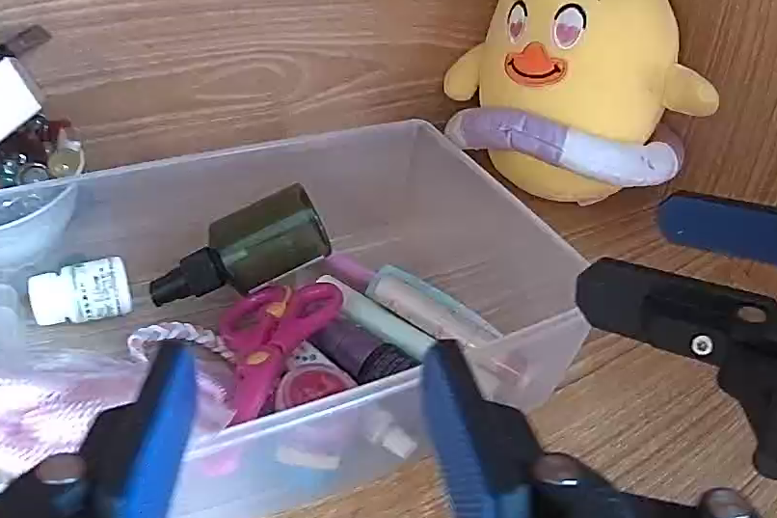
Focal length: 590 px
Operator: Of the dark green bottle located at (260, 242) and the small white bottle located at (83, 290), which object has the smaller physical size?
Robot: the small white bottle
Operator: In the picture, is the small white bottle located at (83, 290) further left or further right than the dark green bottle located at (260, 242)?
Robot: left
Operator: To get to the yellow plush chick located at (576, 72) in this view, which way must the small white bottle located at (83, 290) slide, left or right?
Robot: right
Operator: Answer down or up: on screen, which way is the yellow plush chick located at (576, 72) from the dark green bottle located at (260, 242)?
Robot: up
